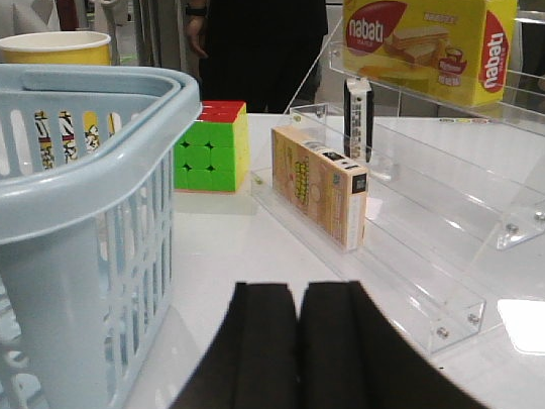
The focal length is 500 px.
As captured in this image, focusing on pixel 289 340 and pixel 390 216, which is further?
pixel 390 216

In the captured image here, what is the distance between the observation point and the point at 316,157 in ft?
1.599

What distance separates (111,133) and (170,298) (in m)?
0.138

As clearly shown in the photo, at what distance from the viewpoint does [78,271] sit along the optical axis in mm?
231

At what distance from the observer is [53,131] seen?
15.42 inches

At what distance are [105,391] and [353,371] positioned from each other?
24.1 cm

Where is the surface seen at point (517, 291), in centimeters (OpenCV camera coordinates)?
(21.1, 7.5, 42.8)

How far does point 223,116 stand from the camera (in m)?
0.591

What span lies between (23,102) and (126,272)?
184 millimetres

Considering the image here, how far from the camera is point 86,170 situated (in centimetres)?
20.4

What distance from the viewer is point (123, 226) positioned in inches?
10.69

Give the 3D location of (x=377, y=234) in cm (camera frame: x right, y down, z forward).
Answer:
(11.0, 3.2, 51.6)

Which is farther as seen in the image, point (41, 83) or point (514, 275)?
point (514, 275)

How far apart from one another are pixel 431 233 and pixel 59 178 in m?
0.408

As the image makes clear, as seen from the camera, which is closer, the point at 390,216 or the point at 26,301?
the point at 26,301

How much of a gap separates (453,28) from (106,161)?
326mm

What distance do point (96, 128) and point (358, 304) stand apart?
33.9 cm

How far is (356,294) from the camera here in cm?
10.6

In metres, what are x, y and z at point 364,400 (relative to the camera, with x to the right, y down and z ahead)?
(0.014, 0.030, 0.077)

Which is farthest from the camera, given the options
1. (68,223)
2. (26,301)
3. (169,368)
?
(169,368)

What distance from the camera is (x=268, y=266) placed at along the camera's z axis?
47.0 cm

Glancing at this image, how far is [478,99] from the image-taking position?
0.416 m

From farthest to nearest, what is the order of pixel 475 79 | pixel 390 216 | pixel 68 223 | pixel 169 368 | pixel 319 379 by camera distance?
pixel 390 216 → pixel 475 79 → pixel 169 368 → pixel 68 223 → pixel 319 379
